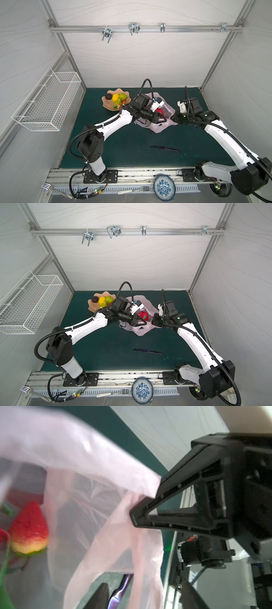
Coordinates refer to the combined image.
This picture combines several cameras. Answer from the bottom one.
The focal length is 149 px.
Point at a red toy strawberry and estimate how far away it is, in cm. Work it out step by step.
Pixel: (30, 529)
Edges: (22, 509), (33, 553)
Apparent size = √((33 - 22)² + (553 - 509)²) = 45 px
Real size ≈ 6.0 cm
Distance = focal length × real size / apparent size = 149 × 6.0 / 45 = 19.9 cm
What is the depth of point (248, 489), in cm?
10.1
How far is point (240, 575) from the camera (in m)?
0.720
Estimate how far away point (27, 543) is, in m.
0.194
